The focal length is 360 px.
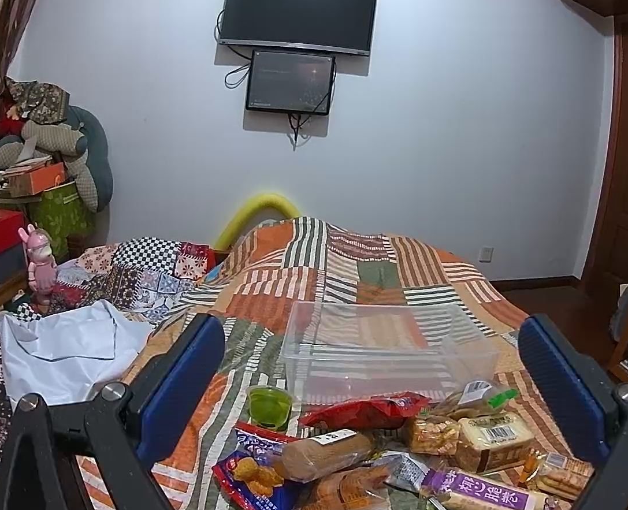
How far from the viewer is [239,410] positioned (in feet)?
1.274

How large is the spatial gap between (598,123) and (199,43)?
97.65 inches

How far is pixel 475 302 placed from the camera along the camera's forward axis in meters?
0.735

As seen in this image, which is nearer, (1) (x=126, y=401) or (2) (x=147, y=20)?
(1) (x=126, y=401)

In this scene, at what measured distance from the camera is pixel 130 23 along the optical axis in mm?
1352

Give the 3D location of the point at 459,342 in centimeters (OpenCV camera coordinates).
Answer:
(20.3, 13.1, 47.0)

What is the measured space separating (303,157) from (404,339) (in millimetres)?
1315

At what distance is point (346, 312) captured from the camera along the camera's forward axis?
52.2 cm

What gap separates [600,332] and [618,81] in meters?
1.625

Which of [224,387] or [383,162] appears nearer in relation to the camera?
[224,387]

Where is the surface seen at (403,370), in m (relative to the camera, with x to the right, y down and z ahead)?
(0.097, 0.133, 0.380)

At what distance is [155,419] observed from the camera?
0.248ft

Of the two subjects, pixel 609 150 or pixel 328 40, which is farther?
pixel 609 150

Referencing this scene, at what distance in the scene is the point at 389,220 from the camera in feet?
5.958

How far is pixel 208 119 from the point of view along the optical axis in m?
1.571

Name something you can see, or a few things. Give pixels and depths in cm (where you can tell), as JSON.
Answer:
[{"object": "pink toy", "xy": [40, 264]}, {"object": "barcode-labelled cake pack", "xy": [494, 440], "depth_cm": 27.5}, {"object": "blue bag", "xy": [251, 480], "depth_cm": 25.2}, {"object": "green jelly cup", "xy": [268, 405], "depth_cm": 37.1}, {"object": "purple-labelled roll pack", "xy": [488, 498], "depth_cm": 21.7}, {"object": "red bag", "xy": [367, 411], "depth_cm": 31.5}]

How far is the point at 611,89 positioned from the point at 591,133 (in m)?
0.365

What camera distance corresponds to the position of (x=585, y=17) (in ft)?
4.604
